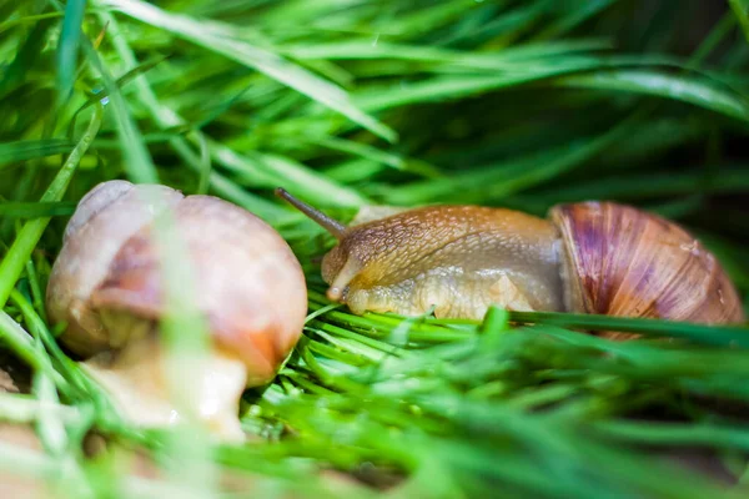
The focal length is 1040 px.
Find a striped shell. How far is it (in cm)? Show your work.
Pixel: (135, 278)
Opposite edges: (60, 253), (305, 298)
Apparent size = √((305 − 60)² + (298 − 253)²) = 249 px
Physical size ≈ 4.0 cm
Distance from the camera = focal length × physical size / apparent size = 1040 × 4.0 / 249 = 16.7 cm
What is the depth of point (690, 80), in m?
0.227
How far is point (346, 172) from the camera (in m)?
0.230
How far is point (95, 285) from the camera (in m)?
0.167
